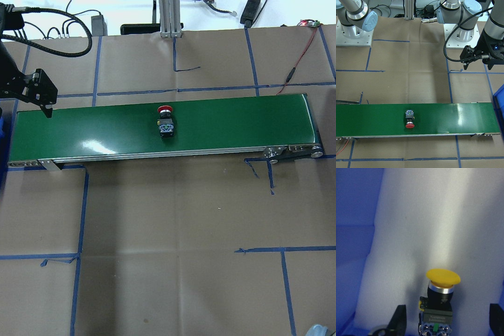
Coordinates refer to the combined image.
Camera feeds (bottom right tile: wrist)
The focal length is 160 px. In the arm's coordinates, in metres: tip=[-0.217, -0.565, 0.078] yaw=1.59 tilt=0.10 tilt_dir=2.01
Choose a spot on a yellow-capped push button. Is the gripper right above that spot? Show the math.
Yellow-capped push button: pixel (441, 297)
Where the gripper would land: (444, 302)
Error right in the image ≈ -0.003 m
Error up in the image ≈ 0.007 m
Image right, in the arm's axes = (cos(yaw), sin(yaw)) = (cos(1.59), sin(1.59)) = (-0.019, 1.000)
Image up, in the arm's axes = (-sin(yaw), cos(yaw)) = (-1.000, -0.019)
Move = error right × image right + error up × image up = -0.003 × (-0.019, 1.000) + 0.007 × (-1.000, -0.019) = (-0.007, -0.003) m
Goal = tip + move = (-0.217, -0.565) + (-0.007, -0.003) = (-0.224, -0.568) m
Distance to move = √((-0.007)² + (-0.003)²) = 0.008 m
Lined up (within 0.02 m)? 0.008 < 0.02, so yes
